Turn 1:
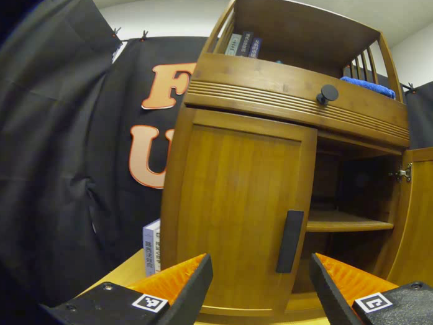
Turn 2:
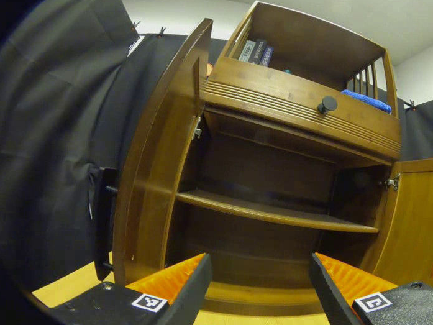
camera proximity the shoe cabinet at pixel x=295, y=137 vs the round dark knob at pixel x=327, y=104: the round dark knob
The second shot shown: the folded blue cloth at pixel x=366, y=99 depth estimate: 39 centimetres
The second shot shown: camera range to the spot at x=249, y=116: 39 centimetres
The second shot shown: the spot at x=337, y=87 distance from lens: 70 centimetres
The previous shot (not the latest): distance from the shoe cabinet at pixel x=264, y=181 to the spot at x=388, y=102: 41 centimetres
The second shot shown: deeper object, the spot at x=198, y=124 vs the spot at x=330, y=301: the spot at x=198, y=124
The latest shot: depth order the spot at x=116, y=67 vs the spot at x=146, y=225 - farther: the spot at x=116, y=67
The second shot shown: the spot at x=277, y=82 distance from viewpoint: 39 centimetres
